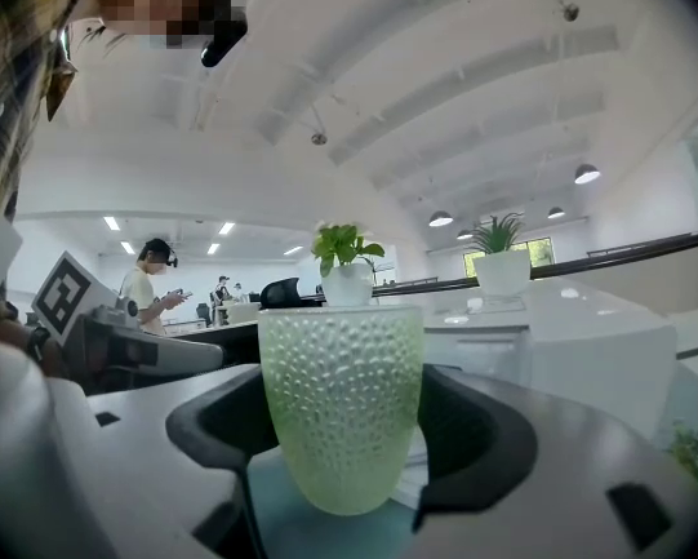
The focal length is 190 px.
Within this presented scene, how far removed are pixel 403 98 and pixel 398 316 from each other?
11.645ft

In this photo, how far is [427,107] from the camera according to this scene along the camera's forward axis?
7.607 feet

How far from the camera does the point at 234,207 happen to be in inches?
95.07

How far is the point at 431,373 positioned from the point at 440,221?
4.333m

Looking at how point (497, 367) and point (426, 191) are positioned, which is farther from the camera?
point (426, 191)

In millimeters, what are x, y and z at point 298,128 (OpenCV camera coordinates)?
(-782, -2351, 2505)

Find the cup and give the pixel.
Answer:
(341,386)

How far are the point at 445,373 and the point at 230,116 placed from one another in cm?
334.2

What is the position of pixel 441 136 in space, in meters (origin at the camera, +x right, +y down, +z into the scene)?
(1.724, -2.630, 2.883)

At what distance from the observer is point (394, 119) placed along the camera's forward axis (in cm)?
260.6

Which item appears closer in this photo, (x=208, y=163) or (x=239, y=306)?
(x=239, y=306)

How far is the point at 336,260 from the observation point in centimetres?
27.4

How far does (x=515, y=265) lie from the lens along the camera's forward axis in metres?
0.171

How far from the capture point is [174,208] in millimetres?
1808

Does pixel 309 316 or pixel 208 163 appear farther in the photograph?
pixel 208 163

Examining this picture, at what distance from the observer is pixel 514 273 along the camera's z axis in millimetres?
172

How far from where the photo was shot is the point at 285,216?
3048 mm

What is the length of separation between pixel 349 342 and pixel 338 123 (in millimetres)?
3578
